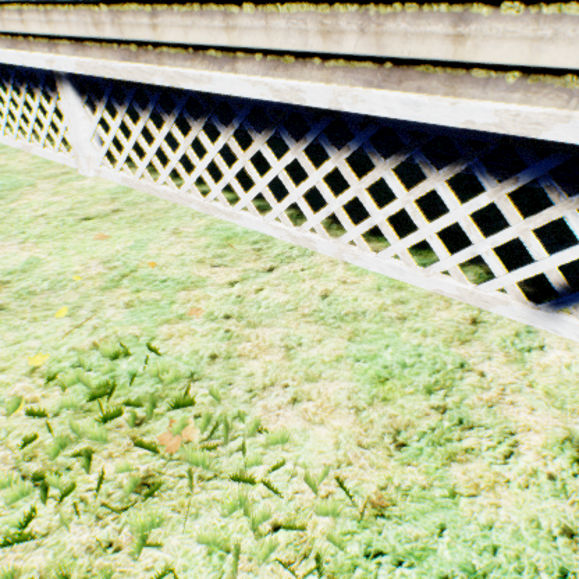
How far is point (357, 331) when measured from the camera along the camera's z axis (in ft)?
7.66

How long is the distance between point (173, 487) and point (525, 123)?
196 cm

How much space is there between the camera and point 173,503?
5.11 ft

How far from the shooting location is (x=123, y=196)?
12.6ft

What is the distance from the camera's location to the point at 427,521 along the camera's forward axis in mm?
1528

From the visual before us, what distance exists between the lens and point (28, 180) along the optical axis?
4.18 m

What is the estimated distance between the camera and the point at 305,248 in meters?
3.08

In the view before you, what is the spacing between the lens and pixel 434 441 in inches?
70.3

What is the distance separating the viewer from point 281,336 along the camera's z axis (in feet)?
7.54

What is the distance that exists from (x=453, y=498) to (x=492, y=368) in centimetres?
74

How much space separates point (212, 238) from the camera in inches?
126

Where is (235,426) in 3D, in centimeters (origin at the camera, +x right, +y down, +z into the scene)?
(-22, 55, 183)

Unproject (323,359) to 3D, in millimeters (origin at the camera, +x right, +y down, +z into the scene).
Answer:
(160, 329, 2157)

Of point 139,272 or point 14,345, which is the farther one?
point 139,272

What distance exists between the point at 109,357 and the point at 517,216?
6.89 feet

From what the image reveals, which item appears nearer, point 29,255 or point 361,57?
point 361,57

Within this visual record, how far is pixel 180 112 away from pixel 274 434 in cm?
252

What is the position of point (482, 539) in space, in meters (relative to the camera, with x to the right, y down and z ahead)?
(0.61, 0.79, 1.48)

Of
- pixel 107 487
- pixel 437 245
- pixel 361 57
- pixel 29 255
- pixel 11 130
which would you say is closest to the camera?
pixel 107 487

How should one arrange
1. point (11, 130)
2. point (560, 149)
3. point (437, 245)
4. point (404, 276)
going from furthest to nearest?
point (11, 130), point (404, 276), point (437, 245), point (560, 149)

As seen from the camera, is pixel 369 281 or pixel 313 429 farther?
pixel 369 281

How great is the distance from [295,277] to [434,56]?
140 cm

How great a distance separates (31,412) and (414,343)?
1751mm
